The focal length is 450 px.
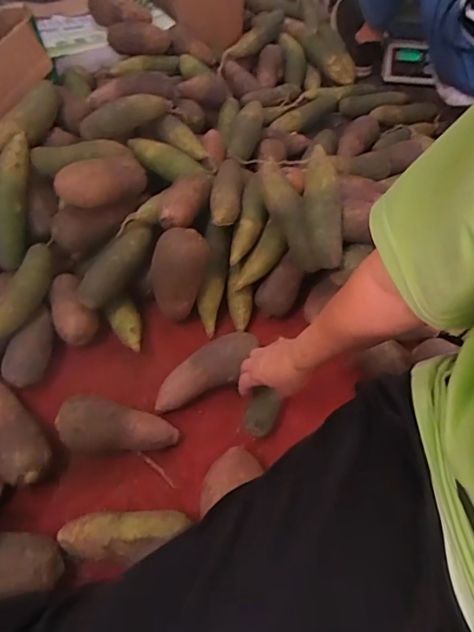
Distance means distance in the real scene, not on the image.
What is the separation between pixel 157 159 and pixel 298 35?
2.388 feet

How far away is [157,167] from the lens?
873 mm

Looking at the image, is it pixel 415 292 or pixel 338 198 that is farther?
pixel 338 198

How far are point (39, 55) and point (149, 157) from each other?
0.343 m

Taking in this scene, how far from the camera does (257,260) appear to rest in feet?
2.527

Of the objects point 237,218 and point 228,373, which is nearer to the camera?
point 228,373

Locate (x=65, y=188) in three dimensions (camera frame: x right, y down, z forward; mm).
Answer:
(-282, -210, 734)

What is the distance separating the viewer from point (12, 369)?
2.257 feet

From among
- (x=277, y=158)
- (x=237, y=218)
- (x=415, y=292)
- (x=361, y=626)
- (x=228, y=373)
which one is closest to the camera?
(x=361, y=626)

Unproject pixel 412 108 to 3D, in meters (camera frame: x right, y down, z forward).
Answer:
(0.463, -0.546, 1.177)

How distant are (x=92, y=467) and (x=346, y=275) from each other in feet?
1.584

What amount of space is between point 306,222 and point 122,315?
349 millimetres

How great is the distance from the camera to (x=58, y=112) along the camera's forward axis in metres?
0.885

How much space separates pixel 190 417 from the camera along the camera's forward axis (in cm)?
70.1

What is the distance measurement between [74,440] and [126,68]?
0.918m

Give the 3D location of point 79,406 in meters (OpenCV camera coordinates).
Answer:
(-0.219, 0.125, 0.621)

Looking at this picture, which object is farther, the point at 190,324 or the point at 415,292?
the point at 190,324

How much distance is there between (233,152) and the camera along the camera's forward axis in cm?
94.4

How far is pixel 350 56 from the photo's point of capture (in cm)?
125.8

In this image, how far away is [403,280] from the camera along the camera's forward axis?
32.6 centimetres

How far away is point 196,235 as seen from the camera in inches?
27.91

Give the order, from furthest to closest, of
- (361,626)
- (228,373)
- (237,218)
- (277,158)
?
(277,158)
(237,218)
(228,373)
(361,626)

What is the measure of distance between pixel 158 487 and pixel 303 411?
9.69 inches
